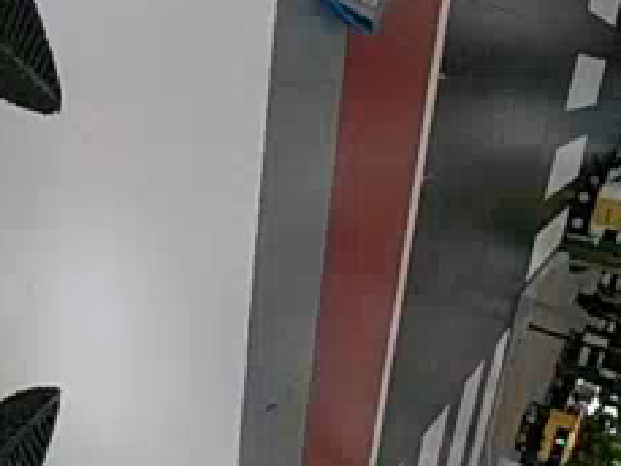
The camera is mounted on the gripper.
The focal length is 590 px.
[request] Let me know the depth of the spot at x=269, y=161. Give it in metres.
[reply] About 1.909 m from the camera.
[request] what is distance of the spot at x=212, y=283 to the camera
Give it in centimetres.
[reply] It's roughly 47.3 cm from the lens.
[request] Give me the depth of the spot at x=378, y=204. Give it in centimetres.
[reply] About 274.0 cm.
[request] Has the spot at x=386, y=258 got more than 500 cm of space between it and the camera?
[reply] No.
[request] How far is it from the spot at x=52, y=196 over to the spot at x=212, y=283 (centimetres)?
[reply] roughly 16.8 cm
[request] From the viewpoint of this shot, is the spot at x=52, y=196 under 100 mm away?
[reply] No.
